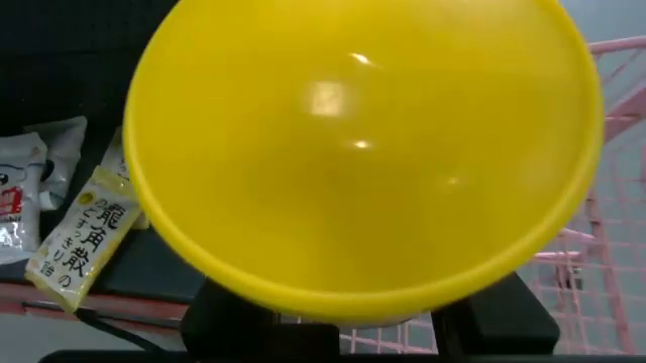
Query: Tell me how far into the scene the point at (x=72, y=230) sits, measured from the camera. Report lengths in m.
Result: It's 0.506 m away.
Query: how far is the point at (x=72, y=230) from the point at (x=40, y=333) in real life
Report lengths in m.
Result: It comes to 0.755 m.
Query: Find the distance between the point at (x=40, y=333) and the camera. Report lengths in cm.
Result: 98.2 cm, roughly.
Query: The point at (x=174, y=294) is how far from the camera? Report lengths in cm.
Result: I'd estimate 46.0 cm.
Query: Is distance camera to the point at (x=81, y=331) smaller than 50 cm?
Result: No.
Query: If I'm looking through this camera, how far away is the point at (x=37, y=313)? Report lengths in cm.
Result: The point at (x=37, y=313) sits about 98.3 cm away.
